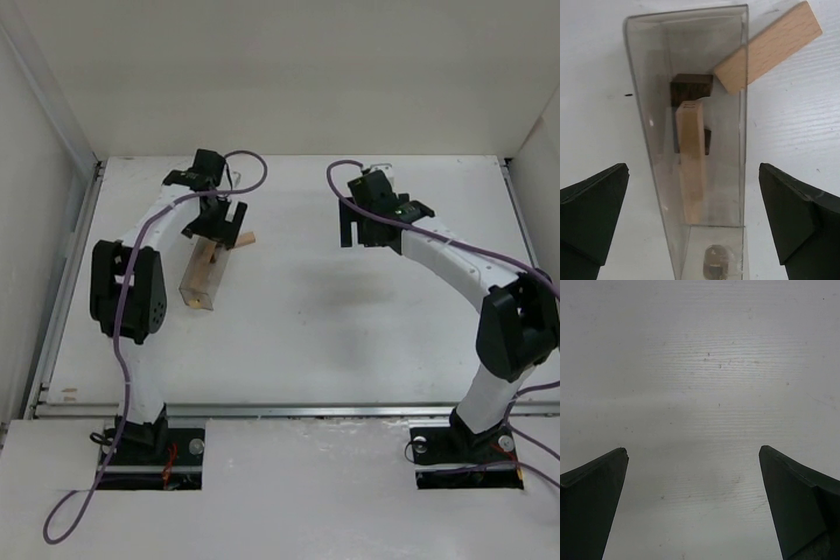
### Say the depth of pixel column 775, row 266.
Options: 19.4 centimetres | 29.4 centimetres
29.4 centimetres

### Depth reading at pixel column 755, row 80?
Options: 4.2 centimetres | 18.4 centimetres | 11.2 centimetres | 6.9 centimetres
18.4 centimetres

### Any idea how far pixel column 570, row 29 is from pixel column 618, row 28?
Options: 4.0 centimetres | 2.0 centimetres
4.0 centimetres

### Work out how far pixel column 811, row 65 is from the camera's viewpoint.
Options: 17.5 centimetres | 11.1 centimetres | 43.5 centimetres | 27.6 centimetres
17.5 centimetres

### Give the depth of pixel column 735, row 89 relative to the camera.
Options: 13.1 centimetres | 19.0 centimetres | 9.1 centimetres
19.0 centimetres

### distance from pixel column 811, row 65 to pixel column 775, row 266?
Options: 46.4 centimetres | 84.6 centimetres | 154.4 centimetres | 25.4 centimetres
25.4 centimetres

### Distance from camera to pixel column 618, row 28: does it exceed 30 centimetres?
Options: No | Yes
No

